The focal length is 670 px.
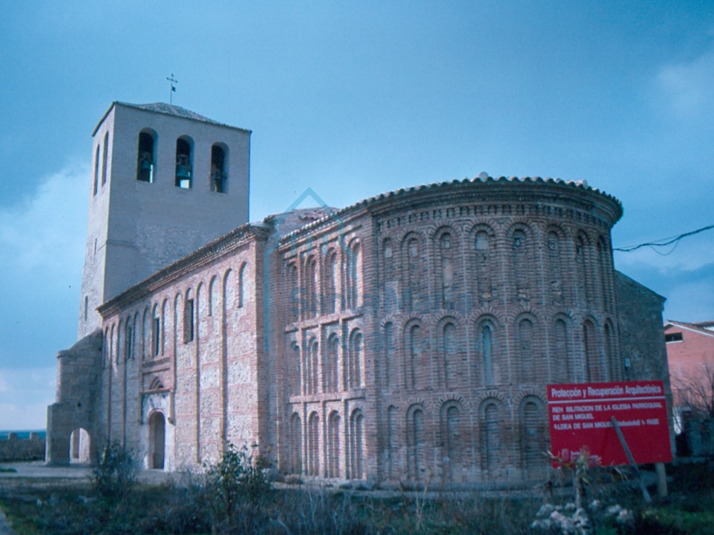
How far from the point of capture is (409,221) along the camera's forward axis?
15.5 meters

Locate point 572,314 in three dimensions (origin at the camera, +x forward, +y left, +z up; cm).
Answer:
(1472, -479, -104)

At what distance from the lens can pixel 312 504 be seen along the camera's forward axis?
8840 millimetres

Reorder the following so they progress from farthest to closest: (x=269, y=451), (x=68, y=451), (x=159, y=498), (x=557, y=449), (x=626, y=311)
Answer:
(x=68, y=451), (x=626, y=311), (x=269, y=451), (x=159, y=498), (x=557, y=449)

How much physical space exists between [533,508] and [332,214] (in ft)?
29.8

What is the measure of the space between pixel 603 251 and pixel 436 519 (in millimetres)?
8916

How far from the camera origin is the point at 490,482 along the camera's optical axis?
13659mm

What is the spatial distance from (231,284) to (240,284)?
2.14 ft

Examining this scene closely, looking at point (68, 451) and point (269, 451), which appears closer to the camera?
point (269, 451)

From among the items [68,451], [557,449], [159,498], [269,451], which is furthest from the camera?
[68,451]

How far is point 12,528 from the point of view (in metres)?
9.85

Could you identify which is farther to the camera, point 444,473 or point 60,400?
point 60,400

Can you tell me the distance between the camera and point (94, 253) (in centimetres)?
3166

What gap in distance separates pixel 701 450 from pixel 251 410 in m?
13.5

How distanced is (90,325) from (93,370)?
2299 mm

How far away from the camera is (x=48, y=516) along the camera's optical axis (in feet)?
37.4

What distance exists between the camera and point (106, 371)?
1192 inches

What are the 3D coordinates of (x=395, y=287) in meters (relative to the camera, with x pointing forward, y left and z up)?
(15.49, -0.89, -0.47)

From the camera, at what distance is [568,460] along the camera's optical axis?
1077 centimetres

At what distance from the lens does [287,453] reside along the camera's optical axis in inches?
703

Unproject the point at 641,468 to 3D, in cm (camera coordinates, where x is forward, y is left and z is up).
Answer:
(1626, -702, -496)

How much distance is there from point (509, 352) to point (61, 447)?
75.4 feet

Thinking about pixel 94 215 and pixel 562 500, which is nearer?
pixel 562 500
